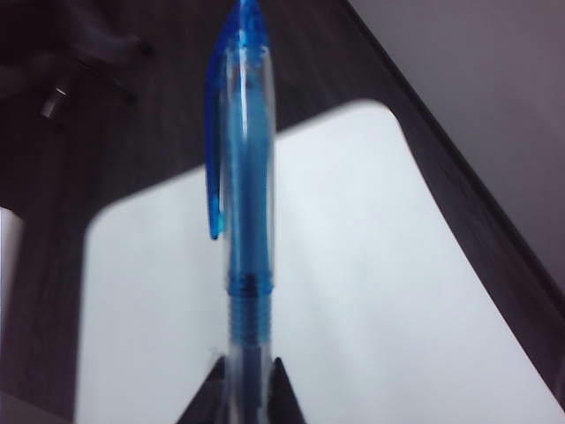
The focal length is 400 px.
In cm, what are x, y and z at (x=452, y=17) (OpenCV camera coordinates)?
(39.6, -46.5, 97.0)

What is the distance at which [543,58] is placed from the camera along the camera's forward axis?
28.01 inches

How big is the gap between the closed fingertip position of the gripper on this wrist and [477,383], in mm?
322

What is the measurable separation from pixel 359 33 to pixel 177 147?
990 millimetres

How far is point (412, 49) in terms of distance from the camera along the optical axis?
1.308 m

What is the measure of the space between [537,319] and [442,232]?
2.545 ft

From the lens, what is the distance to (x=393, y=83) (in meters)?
1.630

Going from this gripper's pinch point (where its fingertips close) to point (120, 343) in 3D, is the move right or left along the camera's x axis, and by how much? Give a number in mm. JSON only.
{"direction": "left", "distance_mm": 183}

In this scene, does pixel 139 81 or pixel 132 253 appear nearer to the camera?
pixel 132 253

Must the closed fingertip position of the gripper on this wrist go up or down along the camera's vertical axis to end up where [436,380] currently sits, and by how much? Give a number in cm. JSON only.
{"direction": "down", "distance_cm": 11.2}

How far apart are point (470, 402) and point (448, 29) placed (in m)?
0.948

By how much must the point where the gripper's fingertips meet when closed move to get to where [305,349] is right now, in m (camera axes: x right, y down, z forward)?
(0.027, 0.101, 0.306)

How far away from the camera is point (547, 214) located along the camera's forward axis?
88.1 cm

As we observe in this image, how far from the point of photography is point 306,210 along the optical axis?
1.621ft

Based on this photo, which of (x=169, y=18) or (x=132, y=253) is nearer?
(x=132, y=253)

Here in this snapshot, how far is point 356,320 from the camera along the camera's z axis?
404mm

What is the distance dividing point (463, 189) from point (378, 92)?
1.896 feet

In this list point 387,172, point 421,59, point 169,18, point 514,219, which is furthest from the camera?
point 169,18

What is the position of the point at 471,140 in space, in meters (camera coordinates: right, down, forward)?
(0.512, -0.194, 1.122)

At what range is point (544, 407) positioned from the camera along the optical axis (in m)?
0.321

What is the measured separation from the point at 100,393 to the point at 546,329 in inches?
39.56

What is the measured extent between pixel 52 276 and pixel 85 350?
1.216 m

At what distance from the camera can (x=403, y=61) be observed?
1435 mm

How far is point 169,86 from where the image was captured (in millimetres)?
1994

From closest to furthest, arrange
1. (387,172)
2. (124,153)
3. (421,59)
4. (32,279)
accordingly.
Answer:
(387,172) < (421,59) < (32,279) < (124,153)

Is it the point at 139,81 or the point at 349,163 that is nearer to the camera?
the point at 349,163

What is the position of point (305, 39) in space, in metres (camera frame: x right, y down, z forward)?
(0.089, -0.837, 1.968)
